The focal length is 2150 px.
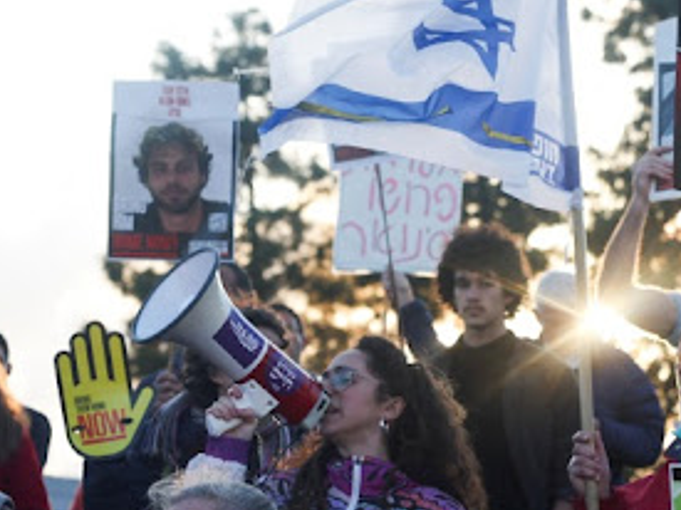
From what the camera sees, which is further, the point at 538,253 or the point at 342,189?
the point at 538,253

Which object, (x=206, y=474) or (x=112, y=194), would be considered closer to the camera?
(x=206, y=474)

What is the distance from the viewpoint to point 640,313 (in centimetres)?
755

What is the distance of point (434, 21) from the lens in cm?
701

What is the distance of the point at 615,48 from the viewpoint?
36.5 metres

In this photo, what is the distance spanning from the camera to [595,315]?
7.26 m

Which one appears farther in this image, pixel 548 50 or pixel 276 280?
pixel 276 280

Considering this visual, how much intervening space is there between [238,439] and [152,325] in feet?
1.85

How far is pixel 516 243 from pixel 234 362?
2103 millimetres

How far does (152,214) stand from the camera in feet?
36.5

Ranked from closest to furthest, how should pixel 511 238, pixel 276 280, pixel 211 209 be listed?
1. pixel 511 238
2. pixel 211 209
3. pixel 276 280

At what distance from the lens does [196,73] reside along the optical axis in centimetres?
5092

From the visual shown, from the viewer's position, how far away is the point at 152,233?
36.3ft

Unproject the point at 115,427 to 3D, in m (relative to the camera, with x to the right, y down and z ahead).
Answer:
(-0.93, 0.71, 8.87)

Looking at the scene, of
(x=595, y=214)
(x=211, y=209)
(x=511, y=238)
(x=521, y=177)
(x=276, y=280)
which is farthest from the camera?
(x=276, y=280)

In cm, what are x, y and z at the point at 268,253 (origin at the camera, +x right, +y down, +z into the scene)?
(-151, -2, 4551)

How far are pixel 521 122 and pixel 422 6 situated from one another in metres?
0.55

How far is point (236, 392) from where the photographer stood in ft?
21.4

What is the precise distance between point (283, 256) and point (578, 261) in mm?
39677

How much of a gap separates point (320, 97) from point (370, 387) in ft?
3.49

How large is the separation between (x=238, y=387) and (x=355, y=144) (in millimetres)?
951

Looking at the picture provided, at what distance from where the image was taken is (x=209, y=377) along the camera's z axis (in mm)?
7108

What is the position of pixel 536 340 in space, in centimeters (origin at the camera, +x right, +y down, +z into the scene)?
(79, 34, 862)
